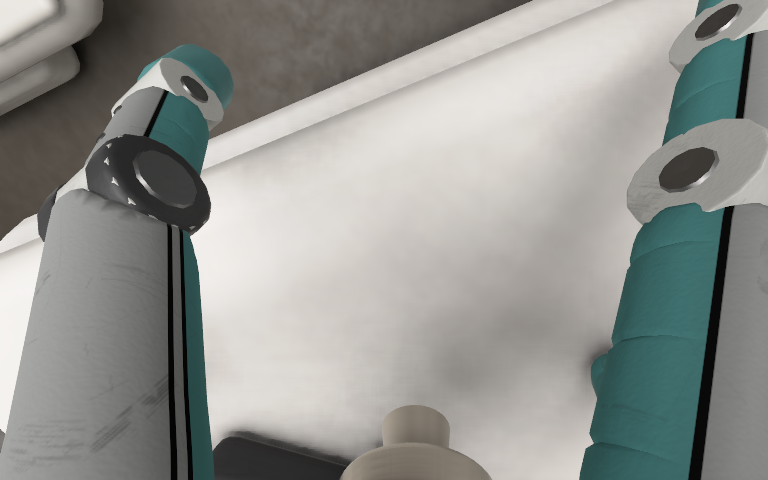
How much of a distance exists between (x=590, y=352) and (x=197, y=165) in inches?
6.11

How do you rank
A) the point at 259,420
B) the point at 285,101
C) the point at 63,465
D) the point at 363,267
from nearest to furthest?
the point at 63,465
the point at 363,267
the point at 259,420
the point at 285,101

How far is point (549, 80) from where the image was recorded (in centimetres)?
11.7

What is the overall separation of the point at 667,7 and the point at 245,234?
5.89 inches

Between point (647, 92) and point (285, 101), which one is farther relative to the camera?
point (285, 101)

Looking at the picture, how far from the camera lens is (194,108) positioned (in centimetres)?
8.0

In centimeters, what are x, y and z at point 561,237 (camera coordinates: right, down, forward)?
(6.2, -0.1, 13.6)

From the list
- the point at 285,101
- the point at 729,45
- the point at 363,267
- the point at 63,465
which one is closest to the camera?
the point at 63,465

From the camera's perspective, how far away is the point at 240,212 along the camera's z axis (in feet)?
0.461

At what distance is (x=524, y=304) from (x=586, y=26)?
0.309 ft

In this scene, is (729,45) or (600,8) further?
(600,8)

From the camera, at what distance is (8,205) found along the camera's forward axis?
3.845 ft

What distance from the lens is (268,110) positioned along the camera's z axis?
1.003 metres

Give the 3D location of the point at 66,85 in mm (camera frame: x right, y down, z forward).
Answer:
(-820, -399, 1009)

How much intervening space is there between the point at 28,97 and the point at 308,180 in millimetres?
1217

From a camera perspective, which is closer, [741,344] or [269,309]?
[741,344]

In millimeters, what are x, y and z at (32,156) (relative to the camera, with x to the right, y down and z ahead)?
(-989, -235, 1099)

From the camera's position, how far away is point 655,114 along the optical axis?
11.7cm

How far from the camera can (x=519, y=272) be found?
143 mm

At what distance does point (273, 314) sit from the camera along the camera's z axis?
0.519 ft

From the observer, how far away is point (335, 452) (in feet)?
0.630

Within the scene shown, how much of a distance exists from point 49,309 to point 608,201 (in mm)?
142

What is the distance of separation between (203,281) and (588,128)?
147mm
